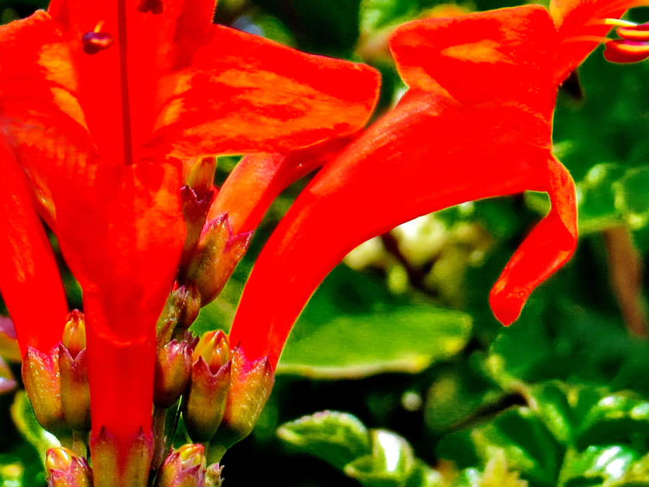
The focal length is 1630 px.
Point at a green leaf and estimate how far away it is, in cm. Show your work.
Location: (376, 342)
Edges: (281, 357), (469, 328)
Span in the image = √((469 - 281)² + (357 - 328)²) = 190 px
Real span ≈ 1.8 cm
Depth = focal length × real span / span in the image = 1630 × 1.8 / 190 = 15.4 cm
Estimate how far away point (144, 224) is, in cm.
10.3
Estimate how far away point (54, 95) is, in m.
0.10
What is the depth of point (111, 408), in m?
0.11
